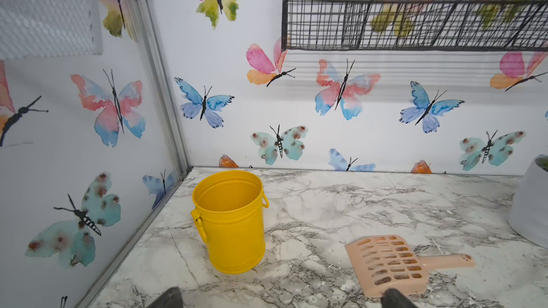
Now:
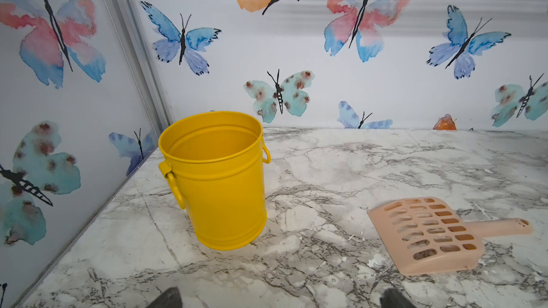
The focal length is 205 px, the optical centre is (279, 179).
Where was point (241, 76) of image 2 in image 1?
[248, 128]
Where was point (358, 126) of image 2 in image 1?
[346, 169]
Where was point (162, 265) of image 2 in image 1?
[185, 284]
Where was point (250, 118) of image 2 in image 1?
[254, 176]
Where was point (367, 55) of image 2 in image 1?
[350, 115]
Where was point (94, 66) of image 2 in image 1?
[137, 127]
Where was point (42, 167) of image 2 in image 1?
[98, 206]
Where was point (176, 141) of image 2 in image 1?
[202, 192]
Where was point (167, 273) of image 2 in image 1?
[189, 290]
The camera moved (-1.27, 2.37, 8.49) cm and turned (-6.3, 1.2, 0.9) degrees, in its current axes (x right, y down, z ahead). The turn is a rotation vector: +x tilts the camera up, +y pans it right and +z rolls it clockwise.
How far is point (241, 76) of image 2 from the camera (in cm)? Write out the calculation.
Same point in image 1: (248, 128)
Lens distortion: small, but non-square pixels can throw off triangulation
Estimated depth ≈ 43.3 cm
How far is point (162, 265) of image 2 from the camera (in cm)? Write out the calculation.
Same point in image 1: (185, 284)
Lens distortion: small, but non-square pixels can throw off triangulation
Estimated depth ≈ 22.0 cm
